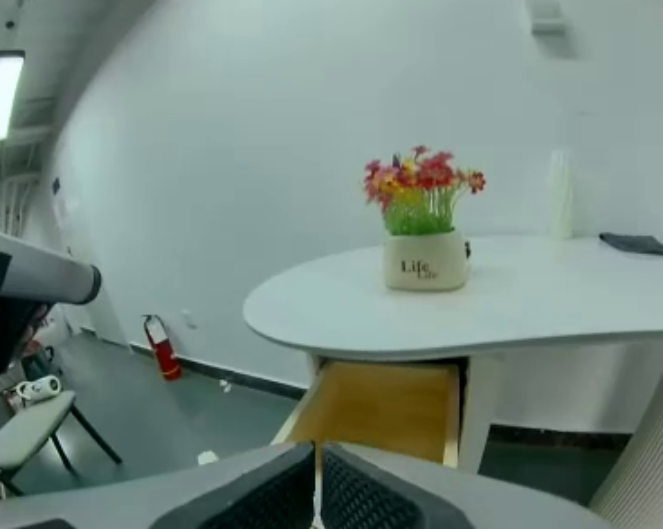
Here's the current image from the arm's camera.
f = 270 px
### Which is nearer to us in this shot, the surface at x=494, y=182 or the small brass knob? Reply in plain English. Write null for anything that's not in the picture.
null

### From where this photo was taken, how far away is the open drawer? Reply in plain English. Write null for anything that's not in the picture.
The camera is 43.0 cm from the open drawer.

